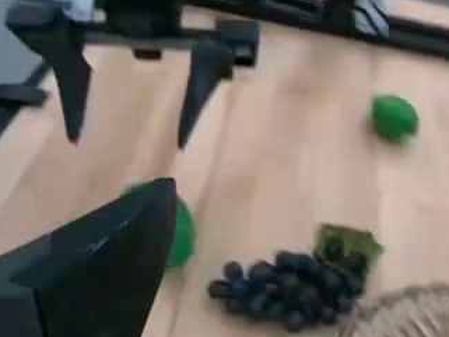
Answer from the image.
how do i move the hand so it points straight at the fruit located at <218, 288>, left/right and up/down
(in m) Return JSON. Use signs: + is right and up.
=> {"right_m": -0.071, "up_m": -0.214}
gripper to the basket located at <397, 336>: go left or go right? Return JSON.
=> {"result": "right"}
tcp to the basket along the approach axis, how far
(in m) Return JSON.
=> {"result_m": 0.210}
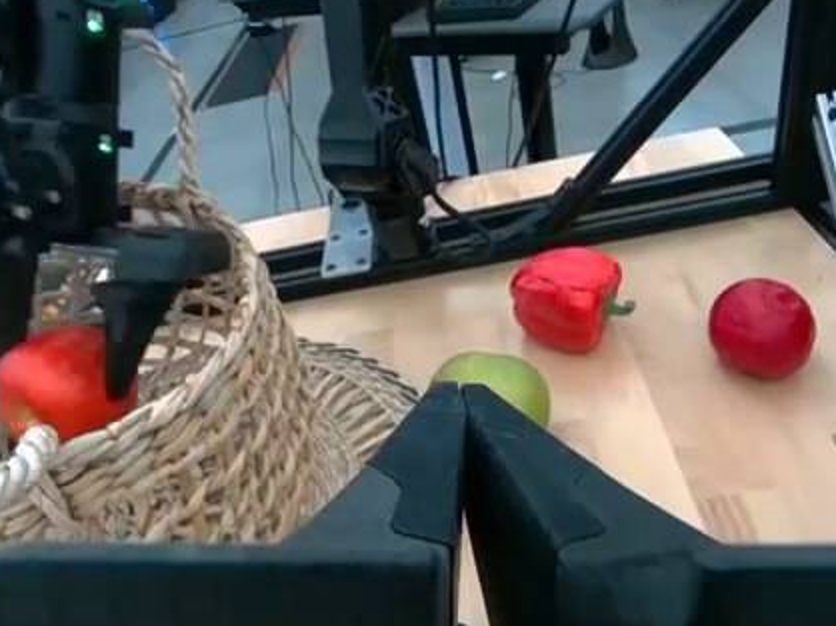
gripper to the red apple located at <761, 313>: go left or go right? Return JSON.
=> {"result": "right"}
tcp to the red apple located at <761, 313> along the approach axis, how far
(in m) Return JSON.
=> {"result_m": 0.301}
